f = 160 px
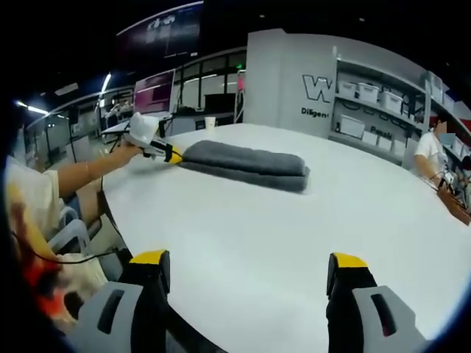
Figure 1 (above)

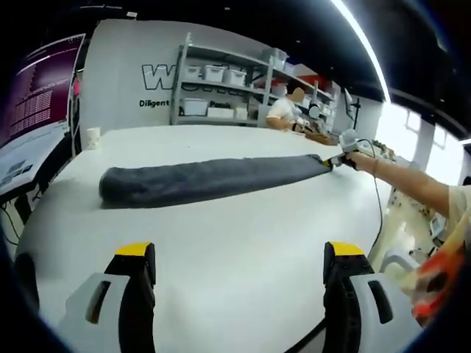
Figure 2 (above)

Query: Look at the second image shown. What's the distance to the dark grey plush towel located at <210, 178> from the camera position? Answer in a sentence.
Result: Along the camera's viewing axis, the dark grey plush towel located at <210, 178> is 31.3cm out.
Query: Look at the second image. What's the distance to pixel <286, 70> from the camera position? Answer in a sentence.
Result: The distance between the lens and pixel <286, 70> is 252.6cm.
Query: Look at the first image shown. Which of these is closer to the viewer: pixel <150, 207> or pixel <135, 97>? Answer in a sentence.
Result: Of pixel <150, 207> and pixel <135, 97>, the lower depth value goes to pixel <150, 207>.
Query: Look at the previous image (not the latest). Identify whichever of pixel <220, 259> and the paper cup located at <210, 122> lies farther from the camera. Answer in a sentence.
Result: Between pixel <220, 259> and the paper cup located at <210, 122>, the more distant from the lens is the paper cup located at <210, 122>.
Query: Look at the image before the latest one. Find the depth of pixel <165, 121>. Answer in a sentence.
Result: Pixel <165, 121> is at a depth of 63.5cm.
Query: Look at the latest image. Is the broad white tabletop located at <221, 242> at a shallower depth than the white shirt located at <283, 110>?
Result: Yes.
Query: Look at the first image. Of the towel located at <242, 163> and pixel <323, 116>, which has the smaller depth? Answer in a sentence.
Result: In the comparison between the towel located at <242, 163> and pixel <323, 116>, the closer to the camera is the towel located at <242, 163>.
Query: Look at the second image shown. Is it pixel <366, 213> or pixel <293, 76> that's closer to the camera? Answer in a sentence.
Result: Measured from the camera, the closer of pixel <366, 213> and pixel <293, 76> is pixel <366, 213>.
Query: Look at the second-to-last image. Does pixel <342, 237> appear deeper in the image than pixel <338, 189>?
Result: No.
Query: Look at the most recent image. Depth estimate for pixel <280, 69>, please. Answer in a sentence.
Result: Seen from the camera, pixel <280, 69> lies at a depth of 237.8cm.
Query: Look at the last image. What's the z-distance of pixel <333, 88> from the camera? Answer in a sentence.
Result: Looking through the camera, pixel <333, 88> is about 368.4cm away.
